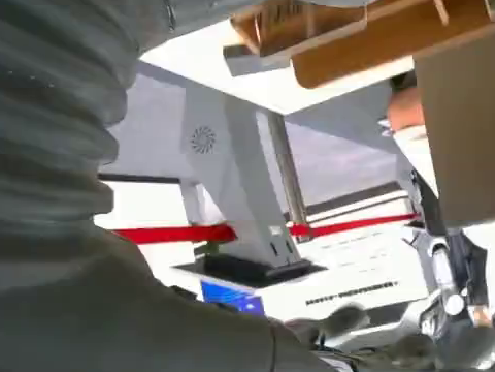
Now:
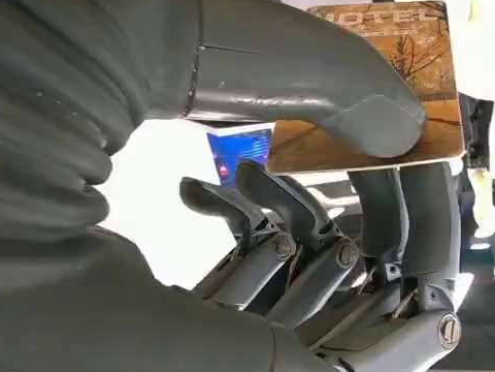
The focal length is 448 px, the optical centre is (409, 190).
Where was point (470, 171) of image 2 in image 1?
[471, 308]
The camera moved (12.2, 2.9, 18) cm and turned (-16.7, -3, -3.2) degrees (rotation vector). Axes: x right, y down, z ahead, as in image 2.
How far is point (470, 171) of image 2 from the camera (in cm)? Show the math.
Same point in image 1: (471, 308)
Lens distortion: small
Without the rotation = (471, 308) rotated by (16.7, 3, 3.2) degrees = (490, 179)
Disparity in x = 490 - 470 = 20 px
Pixels from centre = 490 - 409 = 81 px
Depth = (focal length * move right - pixels from centre * move ahead) / disparity = (448 * 12.2 - 81 * 18) / 20 = (5465.6 - 1458) / 20 = 4007.6 / 20 = 200.4 cm
